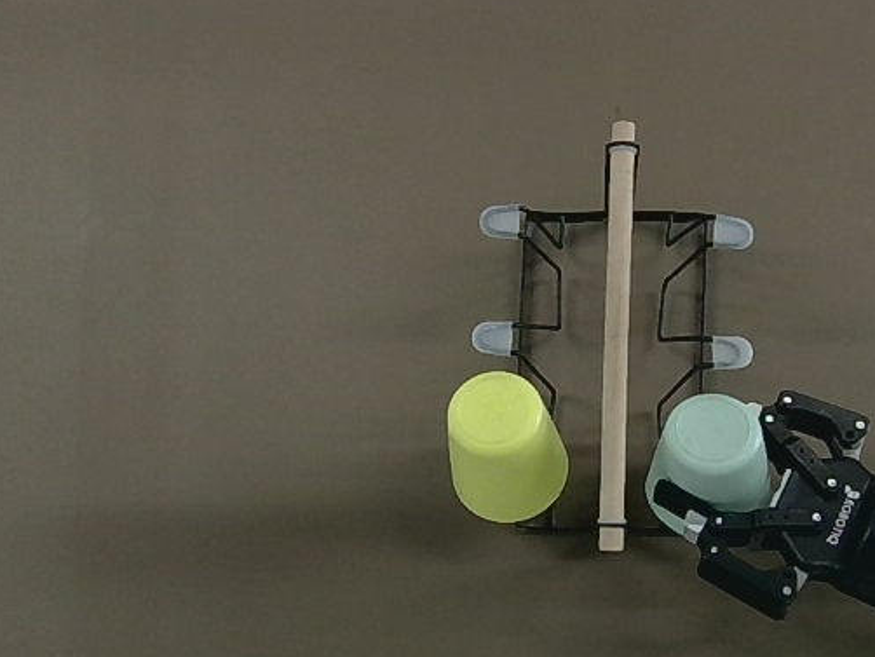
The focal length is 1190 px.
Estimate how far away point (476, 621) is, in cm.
83.9
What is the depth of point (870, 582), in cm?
68.6
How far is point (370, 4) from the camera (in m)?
0.888
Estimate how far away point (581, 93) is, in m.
0.883
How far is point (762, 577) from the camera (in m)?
0.687
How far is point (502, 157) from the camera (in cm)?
87.9
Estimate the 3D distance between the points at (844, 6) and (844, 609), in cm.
44.1
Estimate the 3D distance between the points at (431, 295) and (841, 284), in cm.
29.8
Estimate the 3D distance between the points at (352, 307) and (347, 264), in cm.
3.2
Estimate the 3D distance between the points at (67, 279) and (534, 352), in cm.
34.0
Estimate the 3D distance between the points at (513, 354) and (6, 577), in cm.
38.9
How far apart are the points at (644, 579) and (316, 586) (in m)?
0.231
